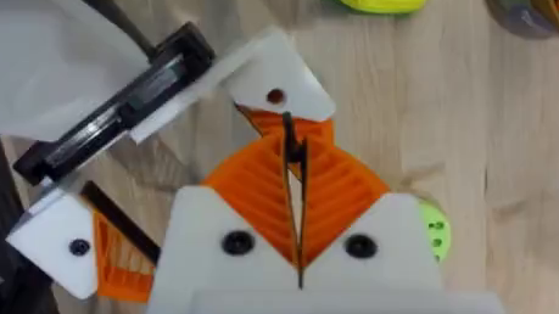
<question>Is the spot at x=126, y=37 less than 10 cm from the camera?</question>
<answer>no</answer>
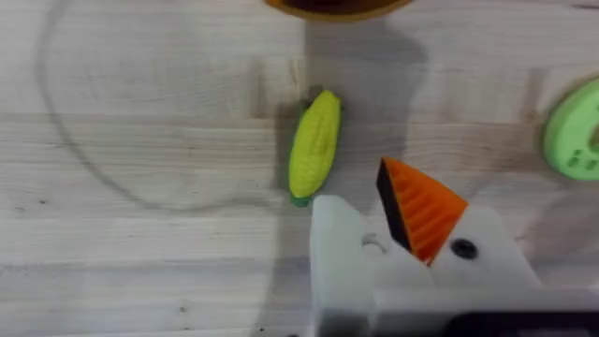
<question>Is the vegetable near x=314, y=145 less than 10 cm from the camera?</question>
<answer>no</answer>
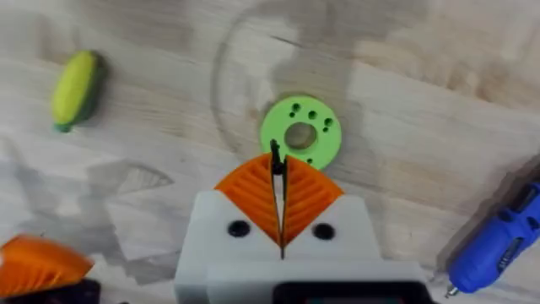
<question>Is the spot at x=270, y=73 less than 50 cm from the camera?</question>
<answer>yes</answer>
